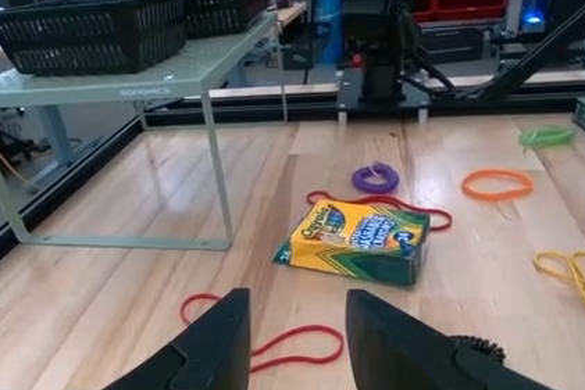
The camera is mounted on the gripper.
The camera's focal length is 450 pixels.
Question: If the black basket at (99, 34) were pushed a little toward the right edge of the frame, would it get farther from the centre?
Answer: no

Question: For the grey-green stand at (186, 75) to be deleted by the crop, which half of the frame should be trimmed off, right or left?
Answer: left

